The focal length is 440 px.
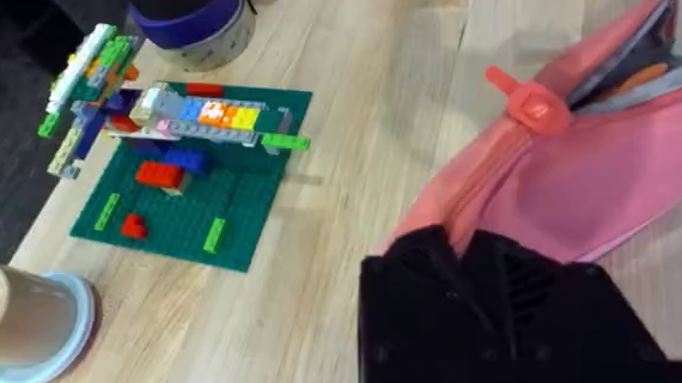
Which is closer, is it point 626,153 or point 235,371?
point 626,153

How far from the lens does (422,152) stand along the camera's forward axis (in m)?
0.318

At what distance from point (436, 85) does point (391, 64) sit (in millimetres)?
45

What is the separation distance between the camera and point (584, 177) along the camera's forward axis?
0.204 meters

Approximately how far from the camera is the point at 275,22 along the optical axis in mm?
425

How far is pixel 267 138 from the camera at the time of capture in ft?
0.928

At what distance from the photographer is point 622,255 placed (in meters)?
0.253

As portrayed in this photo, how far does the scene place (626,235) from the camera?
0.228 meters

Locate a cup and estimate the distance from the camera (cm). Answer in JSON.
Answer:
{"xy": [23, 327], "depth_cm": 26.2}

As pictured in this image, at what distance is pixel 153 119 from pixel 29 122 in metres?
1.889

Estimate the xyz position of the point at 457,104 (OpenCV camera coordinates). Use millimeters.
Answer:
(89, -66, 332)

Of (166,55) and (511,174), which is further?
(166,55)

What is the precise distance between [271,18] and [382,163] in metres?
0.207

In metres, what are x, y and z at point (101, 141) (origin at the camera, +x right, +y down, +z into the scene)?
(-0.214, -0.044, 0.395)

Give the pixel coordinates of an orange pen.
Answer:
(641, 77)

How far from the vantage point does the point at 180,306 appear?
30.0 cm

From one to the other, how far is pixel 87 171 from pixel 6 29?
95.24 inches

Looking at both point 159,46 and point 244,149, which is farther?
point 159,46

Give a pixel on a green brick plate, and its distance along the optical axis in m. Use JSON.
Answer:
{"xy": [190, 177], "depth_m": 0.344}

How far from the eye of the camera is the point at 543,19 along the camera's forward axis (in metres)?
0.354
